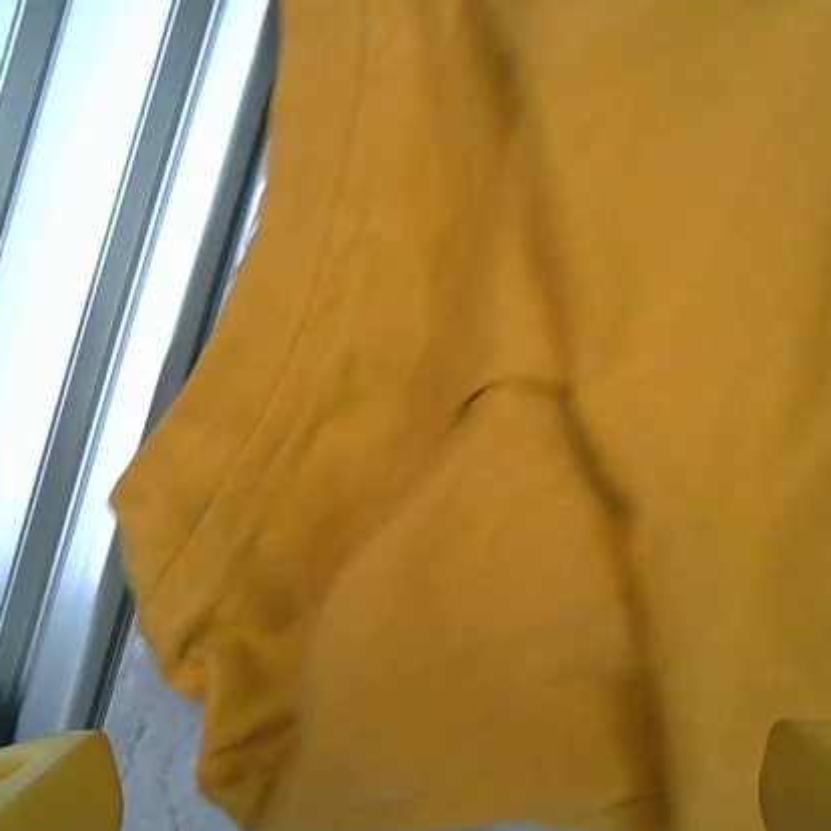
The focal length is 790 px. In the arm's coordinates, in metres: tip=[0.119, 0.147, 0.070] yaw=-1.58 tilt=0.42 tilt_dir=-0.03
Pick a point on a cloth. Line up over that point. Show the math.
Cloth: at (619, 424)
Spot straight below the gripper: (437, 662)
Gap right in the picture ~ 0.034 m
Gap up in the picture ~ 0.041 m
Picture right, in the arm's axes = (cos(yaw), sin(yaw)) = (cos(-1.58), sin(-1.58)) = (-0.009, -1.000)
Picture up, in the arm's axes = (-sin(yaw), cos(yaw)) = (1.000, -0.009)
Move = gap right * picture right + gap up * picture up = 0.034 * (-0.009, -1.000) + 0.041 * (1.000, -0.009) = (0.041, -0.034) m
Goal = tip + move = (0.119, 0.147) + (0.041, -0.034) = (0.160, 0.113) m
Length of the move = sqrt(0.041**2 + (-0.034)**2) = 0.053 m
Lined up before the move (within 0.02 m)? 0.053 >= 0.02, so no
